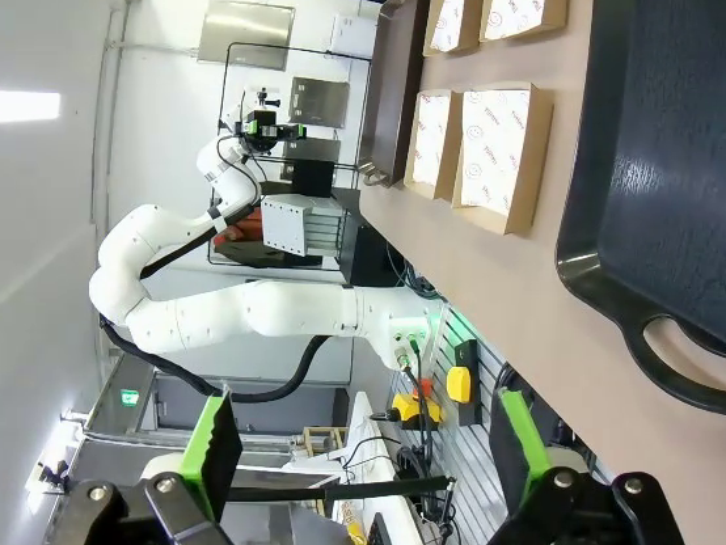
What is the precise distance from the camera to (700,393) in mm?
202

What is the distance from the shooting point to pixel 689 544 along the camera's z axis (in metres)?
0.209

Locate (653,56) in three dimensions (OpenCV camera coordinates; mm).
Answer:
(204, -150, 266)

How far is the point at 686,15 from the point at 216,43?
13.820 ft

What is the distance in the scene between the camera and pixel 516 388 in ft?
2.166

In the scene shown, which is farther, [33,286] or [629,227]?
[33,286]

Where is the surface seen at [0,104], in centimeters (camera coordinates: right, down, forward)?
(-199.0, -92.9, 195.5)

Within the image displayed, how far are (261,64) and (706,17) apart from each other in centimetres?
412.4

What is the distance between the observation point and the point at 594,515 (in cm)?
8.3

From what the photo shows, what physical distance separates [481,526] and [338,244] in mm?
1511

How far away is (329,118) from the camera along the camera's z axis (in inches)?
161.46

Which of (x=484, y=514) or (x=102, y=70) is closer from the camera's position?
(x=484, y=514)

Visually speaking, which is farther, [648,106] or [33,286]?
[33,286]

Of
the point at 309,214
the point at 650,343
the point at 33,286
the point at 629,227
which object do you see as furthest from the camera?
the point at 33,286

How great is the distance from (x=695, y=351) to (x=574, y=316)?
13.2cm

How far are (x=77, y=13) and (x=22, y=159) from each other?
4.047 feet

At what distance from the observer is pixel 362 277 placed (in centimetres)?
180.0

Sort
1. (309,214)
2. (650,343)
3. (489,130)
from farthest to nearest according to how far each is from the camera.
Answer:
(309,214) > (489,130) > (650,343)

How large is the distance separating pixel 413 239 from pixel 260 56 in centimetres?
368.6

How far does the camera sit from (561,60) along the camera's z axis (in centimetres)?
38.4

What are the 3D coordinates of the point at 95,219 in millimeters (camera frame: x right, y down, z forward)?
(-2332, -462, 3672)

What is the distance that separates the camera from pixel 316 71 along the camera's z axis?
393.4 centimetres

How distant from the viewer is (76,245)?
3334 millimetres
